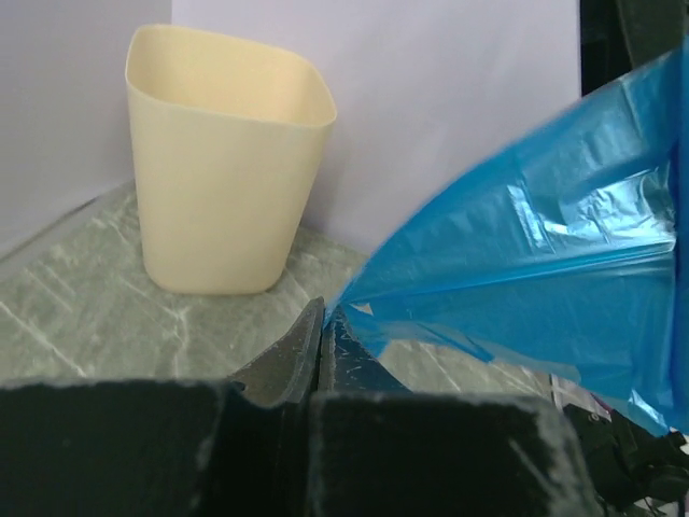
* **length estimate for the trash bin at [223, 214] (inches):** 13
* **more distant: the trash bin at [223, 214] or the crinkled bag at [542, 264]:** trash bin
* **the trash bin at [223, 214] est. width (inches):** 7
